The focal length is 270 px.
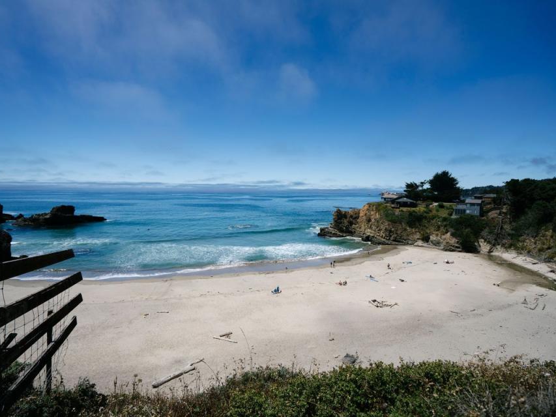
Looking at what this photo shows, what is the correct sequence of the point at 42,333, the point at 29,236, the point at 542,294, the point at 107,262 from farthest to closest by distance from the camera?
the point at 29,236 > the point at 107,262 > the point at 542,294 > the point at 42,333

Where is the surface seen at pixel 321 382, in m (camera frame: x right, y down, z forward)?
(1.08, 4.35, 6.67)

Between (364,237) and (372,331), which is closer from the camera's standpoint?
(372,331)

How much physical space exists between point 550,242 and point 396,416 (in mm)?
36640

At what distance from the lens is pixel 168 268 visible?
92.5ft

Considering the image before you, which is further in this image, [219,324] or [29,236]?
[29,236]

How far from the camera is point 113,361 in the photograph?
11729mm

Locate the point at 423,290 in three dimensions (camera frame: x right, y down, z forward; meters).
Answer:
(11.44, 6.53, 21.17)

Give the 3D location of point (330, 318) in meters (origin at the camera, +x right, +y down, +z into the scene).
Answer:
(3.12, 6.61, 16.07)

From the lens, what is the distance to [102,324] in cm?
1502

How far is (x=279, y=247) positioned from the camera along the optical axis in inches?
1552

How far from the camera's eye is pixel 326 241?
4404 centimetres

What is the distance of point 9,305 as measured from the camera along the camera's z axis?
3213mm

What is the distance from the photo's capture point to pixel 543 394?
5.15 m

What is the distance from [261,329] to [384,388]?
30.1 feet

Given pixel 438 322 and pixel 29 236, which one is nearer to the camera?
pixel 438 322

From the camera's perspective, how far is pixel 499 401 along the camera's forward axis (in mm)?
5104

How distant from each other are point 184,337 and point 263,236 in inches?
1286

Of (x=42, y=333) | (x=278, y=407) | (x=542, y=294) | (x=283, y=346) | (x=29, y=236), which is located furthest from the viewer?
(x=29, y=236)

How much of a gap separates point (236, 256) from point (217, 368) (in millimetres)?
22829

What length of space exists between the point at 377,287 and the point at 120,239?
3835 cm

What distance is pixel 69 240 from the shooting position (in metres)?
41.0

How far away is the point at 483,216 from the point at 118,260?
53796 millimetres
